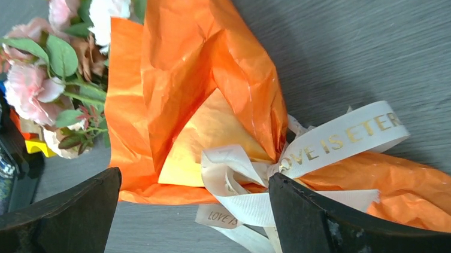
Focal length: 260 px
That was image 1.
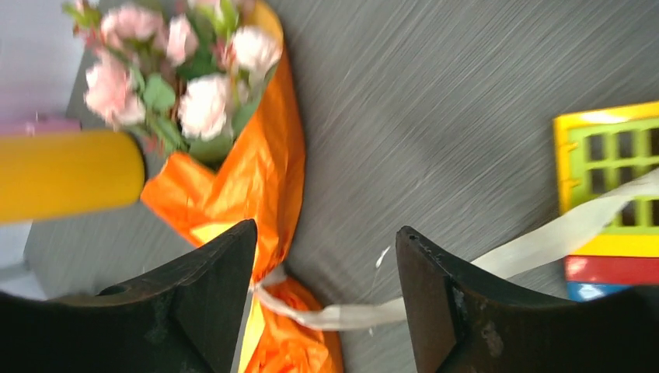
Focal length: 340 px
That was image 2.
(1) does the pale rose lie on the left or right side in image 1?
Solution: Left.
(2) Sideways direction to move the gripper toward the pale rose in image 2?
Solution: Left.
